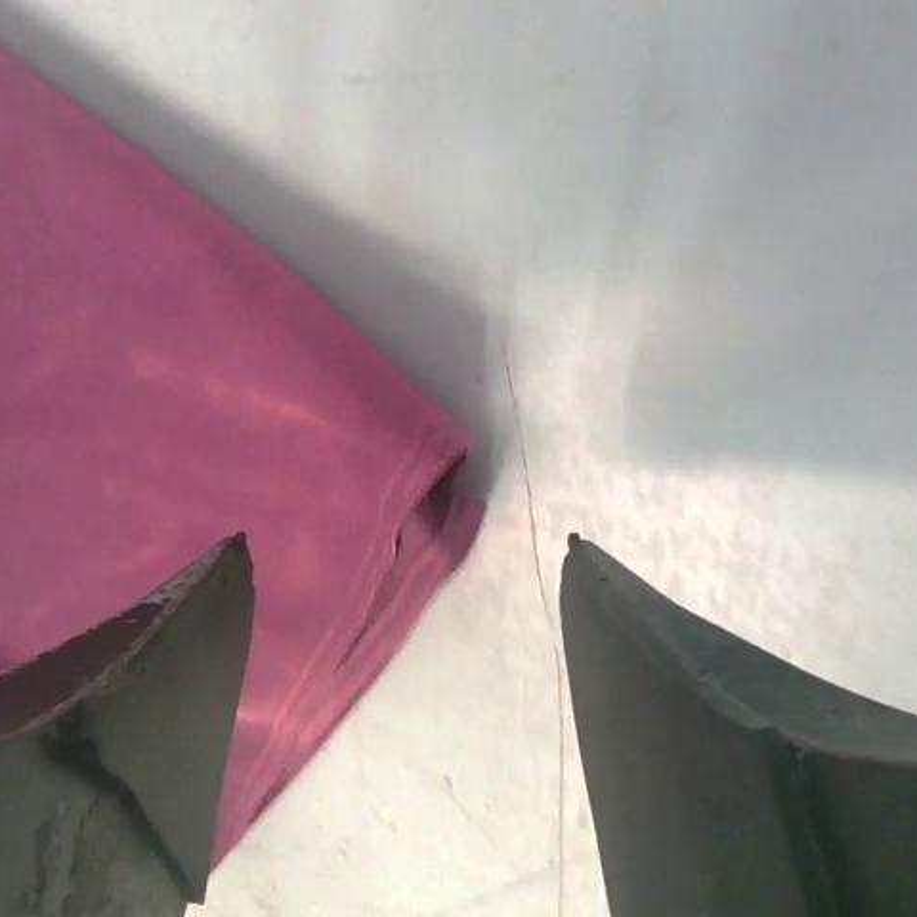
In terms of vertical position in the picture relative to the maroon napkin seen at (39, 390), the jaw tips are further down.
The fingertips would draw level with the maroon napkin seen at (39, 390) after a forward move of 3.2 in.
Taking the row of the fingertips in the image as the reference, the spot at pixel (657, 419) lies above it.
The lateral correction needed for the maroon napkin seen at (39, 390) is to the left.
